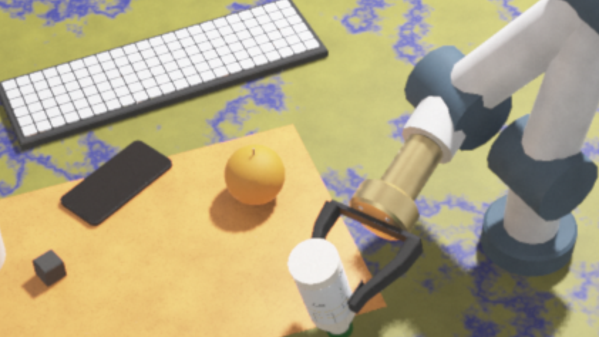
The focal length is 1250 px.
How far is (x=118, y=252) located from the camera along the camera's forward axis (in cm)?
148.2

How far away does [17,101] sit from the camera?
5.394 ft

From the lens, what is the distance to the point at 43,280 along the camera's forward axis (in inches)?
56.88

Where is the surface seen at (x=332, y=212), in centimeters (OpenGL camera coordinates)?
(3.5, -4.8, -135.5)

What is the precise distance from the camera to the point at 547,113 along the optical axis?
52.16 inches

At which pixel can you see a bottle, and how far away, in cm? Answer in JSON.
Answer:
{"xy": [323, 286], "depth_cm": 124.4}

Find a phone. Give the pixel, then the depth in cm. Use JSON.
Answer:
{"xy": [115, 182], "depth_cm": 155.1}

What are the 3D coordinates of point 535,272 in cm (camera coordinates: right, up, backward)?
(27.0, -11.9, -144.2)

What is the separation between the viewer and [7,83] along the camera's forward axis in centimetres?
167.0

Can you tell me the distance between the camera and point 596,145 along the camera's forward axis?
1.60m

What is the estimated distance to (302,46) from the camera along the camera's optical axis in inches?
67.57

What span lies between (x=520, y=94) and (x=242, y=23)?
392 millimetres

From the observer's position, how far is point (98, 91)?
5.448 feet
